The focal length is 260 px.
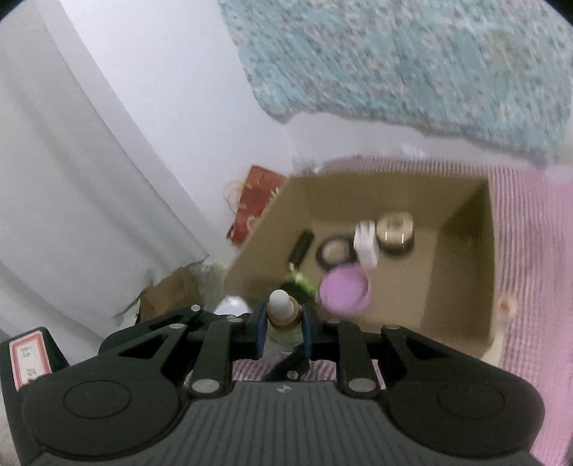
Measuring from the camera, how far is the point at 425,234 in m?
0.361

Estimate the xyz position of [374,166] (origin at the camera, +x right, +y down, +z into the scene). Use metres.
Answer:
(0.181, -0.160, 0.507)

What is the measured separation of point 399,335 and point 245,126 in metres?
1.061

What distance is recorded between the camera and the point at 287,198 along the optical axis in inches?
15.90

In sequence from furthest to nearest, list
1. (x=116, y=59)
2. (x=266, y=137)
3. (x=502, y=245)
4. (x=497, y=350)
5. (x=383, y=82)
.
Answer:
(x=266, y=137) → (x=383, y=82) → (x=116, y=59) → (x=502, y=245) → (x=497, y=350)

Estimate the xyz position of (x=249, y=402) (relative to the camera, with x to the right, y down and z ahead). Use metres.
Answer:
(-0.008, 0.034, 0.051)

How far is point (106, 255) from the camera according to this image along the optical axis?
3.158 feet

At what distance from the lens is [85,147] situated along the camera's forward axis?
2.512 feet

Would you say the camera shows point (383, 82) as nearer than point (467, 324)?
No

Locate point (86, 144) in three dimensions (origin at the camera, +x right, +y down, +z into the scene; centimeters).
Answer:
(-75.3, -38.2, 76.3)

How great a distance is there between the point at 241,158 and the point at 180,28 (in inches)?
22.82

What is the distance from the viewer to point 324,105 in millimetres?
944

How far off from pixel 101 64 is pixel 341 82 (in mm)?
803

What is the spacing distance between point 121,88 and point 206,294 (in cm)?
91.3

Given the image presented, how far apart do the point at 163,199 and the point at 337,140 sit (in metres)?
0.781

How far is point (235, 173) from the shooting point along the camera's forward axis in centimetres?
99.5

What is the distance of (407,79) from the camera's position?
67.7 centimetres

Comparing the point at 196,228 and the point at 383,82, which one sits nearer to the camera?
the point at 383,82

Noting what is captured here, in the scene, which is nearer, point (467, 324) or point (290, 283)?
point (467, 324)

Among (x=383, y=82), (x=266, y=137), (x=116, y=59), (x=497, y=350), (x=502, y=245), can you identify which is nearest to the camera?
(x=497, y=350)

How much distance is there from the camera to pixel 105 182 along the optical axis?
2.876ft

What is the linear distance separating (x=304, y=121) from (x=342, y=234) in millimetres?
838

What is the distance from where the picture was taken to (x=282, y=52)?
2.702 ft
